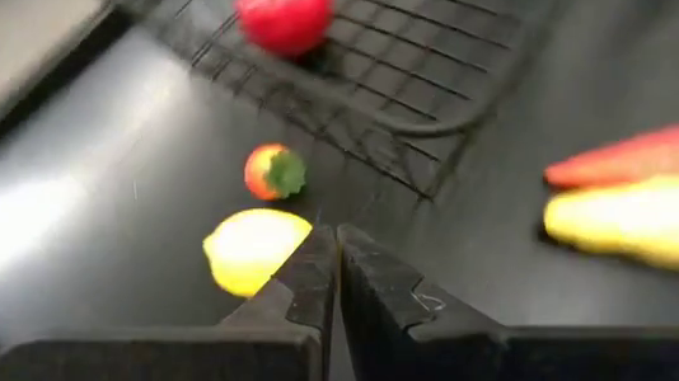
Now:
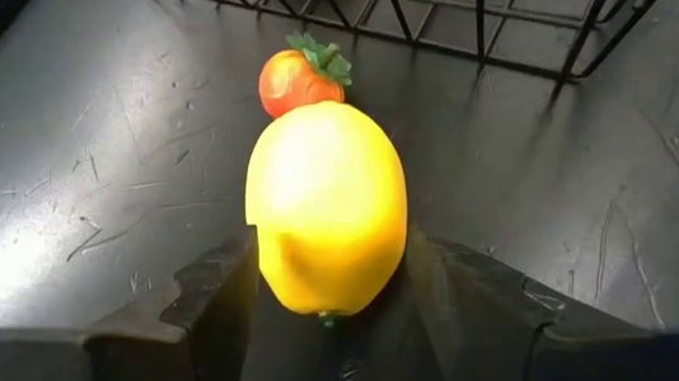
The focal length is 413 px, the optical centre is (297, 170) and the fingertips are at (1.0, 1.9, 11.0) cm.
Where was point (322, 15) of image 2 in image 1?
[298, 120]
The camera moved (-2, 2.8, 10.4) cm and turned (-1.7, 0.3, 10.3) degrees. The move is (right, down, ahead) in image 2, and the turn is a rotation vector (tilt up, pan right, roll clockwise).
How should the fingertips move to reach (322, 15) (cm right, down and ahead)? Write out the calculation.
Same point in image 1: (298, 120)
Lens distortion: small
Without the rotation = (298, 120) rotated by (1.7, -0.3, -10.3) degrees = (286, 108)
Parallax in y = 108 - 15 = 93 px
Pixels from centre = 108 - 170 = -62 px
Depth = (focal length * move down - pixels from centre * move ahead) / parallax = (413 * 2.8 - (-62) * 10.4) / 93 = (1156.4 - (-644.8)) / 93 = 1801.2 / 93 = 19.4 cm
Right of the camera = (x - centre x) * depth / focal length = (322 - 297) * 19.4 / 413 = 1.2 cm
Down from the camera = (y - centre y) * depth / focal length = (15 - 170) * 19.4 / 413 = -7.3 cm
From the fingertips = (right, down, depth) - fingertips = (1.2, -7.3, 19.4) - (1.0, 1.9, 11.0) = (0.2, -9.2, 8.4) cm
Would closing now pinch that exact spot? no
